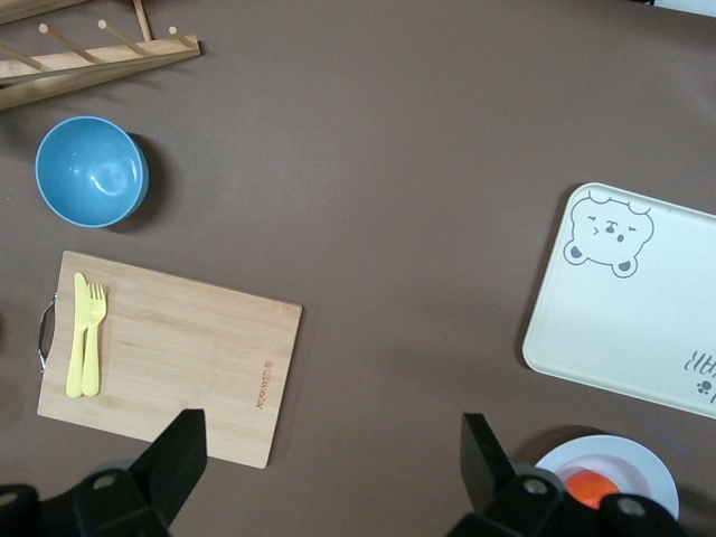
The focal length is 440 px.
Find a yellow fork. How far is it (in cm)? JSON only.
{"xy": [95, 301], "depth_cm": 58.3}
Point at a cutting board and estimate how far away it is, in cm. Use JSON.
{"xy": [185, 344], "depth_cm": 59.1}
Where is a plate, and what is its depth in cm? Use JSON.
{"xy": [615, 458], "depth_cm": 59.3}
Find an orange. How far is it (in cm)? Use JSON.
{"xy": [587, 486], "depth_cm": 58.6}
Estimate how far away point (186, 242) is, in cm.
58.9
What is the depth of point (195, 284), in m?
0.584
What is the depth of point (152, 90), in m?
0.572
